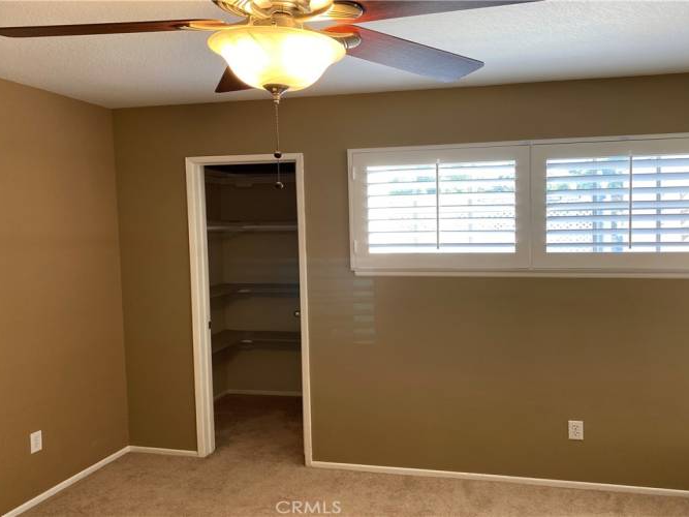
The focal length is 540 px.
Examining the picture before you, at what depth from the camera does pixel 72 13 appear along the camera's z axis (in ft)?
6.44

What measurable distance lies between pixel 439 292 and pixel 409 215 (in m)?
0.50

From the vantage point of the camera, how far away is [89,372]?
3.54m

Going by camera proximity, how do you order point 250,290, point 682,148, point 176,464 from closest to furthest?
point 682,148 < point 176,464 < point 250,290

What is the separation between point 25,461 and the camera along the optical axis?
3085mm

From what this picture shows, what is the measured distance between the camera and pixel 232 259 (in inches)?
200

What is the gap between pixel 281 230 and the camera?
189 inches

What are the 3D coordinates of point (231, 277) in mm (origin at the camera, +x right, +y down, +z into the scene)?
(-1056, 180, 5099)

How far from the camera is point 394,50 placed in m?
1.57

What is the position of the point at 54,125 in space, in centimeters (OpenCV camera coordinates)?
(-172, -79, 326)

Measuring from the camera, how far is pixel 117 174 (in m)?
3.74

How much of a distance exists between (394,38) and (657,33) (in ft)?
4.66

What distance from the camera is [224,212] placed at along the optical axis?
509 cm

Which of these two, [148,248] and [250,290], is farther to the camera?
[250,290]

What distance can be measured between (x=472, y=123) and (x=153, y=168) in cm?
212

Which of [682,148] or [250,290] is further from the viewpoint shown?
[250,290]

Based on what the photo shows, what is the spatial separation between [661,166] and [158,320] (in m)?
3.27

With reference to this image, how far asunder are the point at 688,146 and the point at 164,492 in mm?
3572

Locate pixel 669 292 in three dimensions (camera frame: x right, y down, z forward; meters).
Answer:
(1.80, 0.19, 2.88)

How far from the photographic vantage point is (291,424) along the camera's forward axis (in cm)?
425

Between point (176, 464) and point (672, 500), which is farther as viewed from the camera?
point (176, 464)

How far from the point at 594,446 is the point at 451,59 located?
2480 millimetres

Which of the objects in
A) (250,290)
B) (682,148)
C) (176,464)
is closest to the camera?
(682,148)
